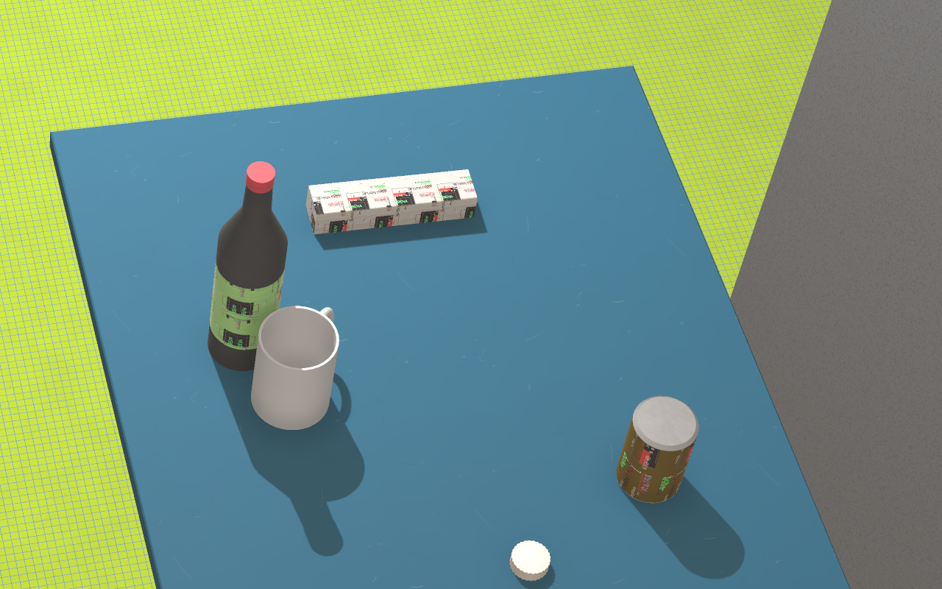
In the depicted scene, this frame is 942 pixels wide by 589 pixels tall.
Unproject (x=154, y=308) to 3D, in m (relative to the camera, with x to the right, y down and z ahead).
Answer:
(-0.362, 0.016, 3.107)

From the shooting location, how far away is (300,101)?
4157 millimetres

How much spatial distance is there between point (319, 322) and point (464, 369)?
20.2cm

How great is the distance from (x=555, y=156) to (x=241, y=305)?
1.771ft

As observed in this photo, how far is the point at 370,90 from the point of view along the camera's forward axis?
4.19m

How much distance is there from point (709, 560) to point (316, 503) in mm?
439

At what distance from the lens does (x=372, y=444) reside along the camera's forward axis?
3.03m

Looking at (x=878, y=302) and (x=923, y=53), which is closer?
(x=923, y=53)

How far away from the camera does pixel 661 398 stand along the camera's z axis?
2987 mm

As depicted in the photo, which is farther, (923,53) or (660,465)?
(923,53)

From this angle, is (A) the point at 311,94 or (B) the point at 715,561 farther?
(A) the point at 311,94

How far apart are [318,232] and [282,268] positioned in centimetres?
25.1

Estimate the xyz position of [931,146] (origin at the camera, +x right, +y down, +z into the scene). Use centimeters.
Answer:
(55.3, -17.8, 325.5)

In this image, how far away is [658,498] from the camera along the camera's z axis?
3022mm

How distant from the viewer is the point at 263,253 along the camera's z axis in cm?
291.8

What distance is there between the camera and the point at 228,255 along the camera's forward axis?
115.19 inches

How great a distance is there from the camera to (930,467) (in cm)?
337.5

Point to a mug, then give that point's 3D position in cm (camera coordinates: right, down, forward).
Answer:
[294,367], at (-20.0, 8.2, 307.7)

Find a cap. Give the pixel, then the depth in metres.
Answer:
(530, 560), 2.945 metres
